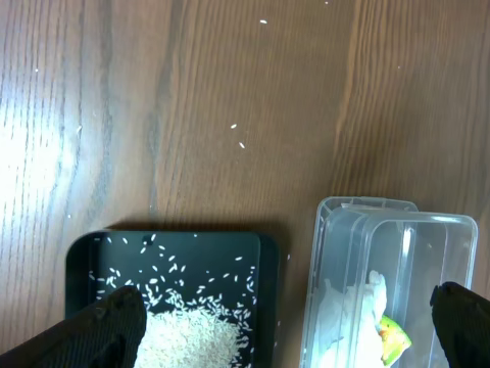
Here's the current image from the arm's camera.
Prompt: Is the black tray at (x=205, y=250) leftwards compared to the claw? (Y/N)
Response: Y.

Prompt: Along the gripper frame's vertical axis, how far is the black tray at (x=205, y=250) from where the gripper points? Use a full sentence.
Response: For the arm to point straight at the black tray at (x=205, y=250), its up/down shift in the tool frame is 5.6 in down.

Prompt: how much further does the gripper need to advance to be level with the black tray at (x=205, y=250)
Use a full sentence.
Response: The forward distance from the fingertips along the tool axis to the black tray at (x=205, y=250) is 8.3 in.

